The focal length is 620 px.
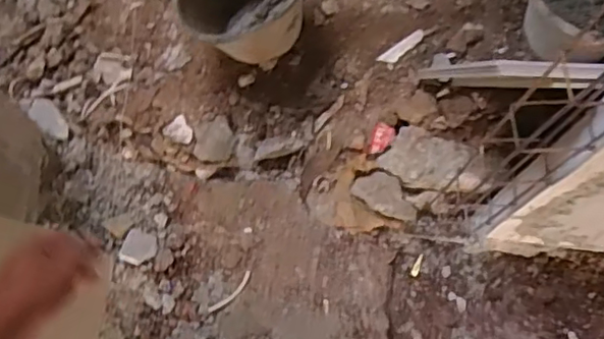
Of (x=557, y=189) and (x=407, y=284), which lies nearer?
(x=557, y=189)

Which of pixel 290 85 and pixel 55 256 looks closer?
pixel 55 256

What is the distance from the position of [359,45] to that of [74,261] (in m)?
1.008

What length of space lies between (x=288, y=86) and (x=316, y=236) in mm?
350

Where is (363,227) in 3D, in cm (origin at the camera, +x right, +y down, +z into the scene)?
(13.8, 13.1, 139.0)

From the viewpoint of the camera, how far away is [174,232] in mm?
1412

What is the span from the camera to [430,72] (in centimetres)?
140.2

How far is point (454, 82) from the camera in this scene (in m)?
1.382

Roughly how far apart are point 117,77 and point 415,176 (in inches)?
28.13

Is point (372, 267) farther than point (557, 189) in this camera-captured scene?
Yes

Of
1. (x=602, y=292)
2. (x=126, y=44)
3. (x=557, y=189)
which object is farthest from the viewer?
(x=126, y=44)

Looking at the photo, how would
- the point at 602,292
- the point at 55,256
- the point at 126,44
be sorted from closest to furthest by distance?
1. the point at 55,256
2. the point at 602,292
3. the point at 126,44

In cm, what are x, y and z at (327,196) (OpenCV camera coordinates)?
(5.9, 6.3, 141.7)

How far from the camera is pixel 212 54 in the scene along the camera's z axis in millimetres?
1465

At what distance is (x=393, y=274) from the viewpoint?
141.9 cm

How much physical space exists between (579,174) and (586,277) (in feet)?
1.643

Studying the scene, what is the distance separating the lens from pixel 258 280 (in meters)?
1.382

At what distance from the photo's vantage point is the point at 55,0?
150.0 centimetres

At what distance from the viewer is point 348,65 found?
1427mm

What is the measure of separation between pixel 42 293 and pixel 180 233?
89.1cm

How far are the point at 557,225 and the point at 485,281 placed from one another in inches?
11.57

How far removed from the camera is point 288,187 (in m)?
1.442

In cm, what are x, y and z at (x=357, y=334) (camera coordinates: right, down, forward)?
(12.0, 35.7, 133.2)
